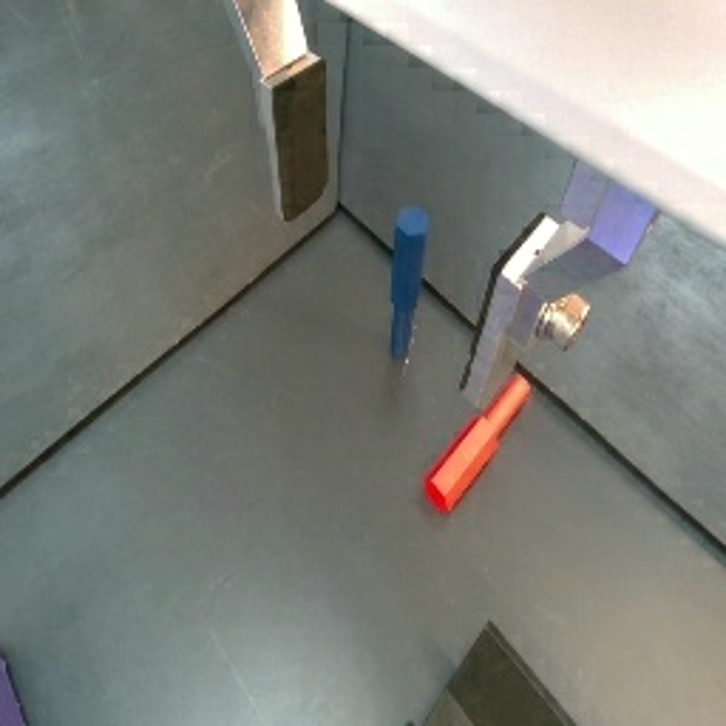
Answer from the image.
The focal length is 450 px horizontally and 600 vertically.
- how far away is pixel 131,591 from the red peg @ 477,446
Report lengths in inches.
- 9.3 inches
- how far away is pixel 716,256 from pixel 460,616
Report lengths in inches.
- 9.5 inches
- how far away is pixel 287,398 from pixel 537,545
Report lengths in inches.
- 7.6 inches
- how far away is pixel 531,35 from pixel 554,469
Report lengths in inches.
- 11.4 inches
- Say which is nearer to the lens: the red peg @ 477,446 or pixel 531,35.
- pixel 531,35
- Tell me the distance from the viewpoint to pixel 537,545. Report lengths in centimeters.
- 29.2 centimeters
